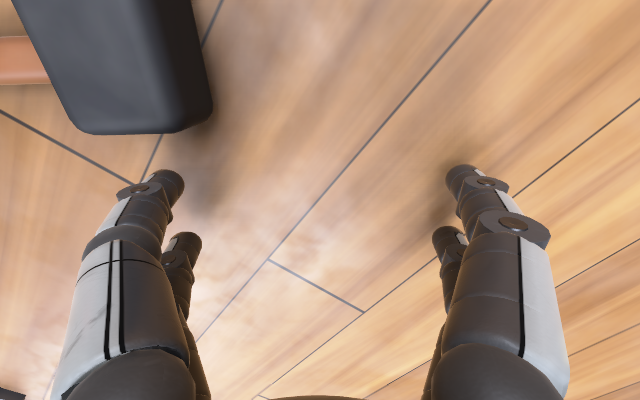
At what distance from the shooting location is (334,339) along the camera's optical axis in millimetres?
215

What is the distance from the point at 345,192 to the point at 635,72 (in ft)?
0.478

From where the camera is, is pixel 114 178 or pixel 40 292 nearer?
pixel 114 178

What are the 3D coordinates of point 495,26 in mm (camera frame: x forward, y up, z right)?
(108, 75, 76)

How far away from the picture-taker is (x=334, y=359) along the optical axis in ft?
0.751

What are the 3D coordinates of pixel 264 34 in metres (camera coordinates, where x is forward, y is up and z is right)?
(0.111, 0.074, -0.025)

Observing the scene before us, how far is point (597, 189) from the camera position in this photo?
0.471ft

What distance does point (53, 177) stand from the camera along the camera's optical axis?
14.6 cm

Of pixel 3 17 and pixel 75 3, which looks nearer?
pixel 75 3

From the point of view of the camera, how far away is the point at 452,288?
104mm

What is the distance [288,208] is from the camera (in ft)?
0.503

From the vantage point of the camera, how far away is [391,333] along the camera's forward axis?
8.24 inches

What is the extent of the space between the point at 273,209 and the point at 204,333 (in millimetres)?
143

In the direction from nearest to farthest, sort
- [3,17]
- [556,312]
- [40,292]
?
[556,312], [3,17], [40,292]

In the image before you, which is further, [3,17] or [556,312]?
[3,17]

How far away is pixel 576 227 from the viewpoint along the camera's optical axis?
6.15 inches

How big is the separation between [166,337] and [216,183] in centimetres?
11.1

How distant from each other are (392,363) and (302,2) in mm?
276

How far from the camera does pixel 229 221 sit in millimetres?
159

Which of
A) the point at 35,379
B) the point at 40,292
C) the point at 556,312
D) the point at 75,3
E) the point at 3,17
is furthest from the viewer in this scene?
the point at 35,379

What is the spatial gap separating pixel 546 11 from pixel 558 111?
1.83 inches

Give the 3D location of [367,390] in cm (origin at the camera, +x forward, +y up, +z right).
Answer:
(25.4, -19.4, 4.8)

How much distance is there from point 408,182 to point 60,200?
21.2 cm
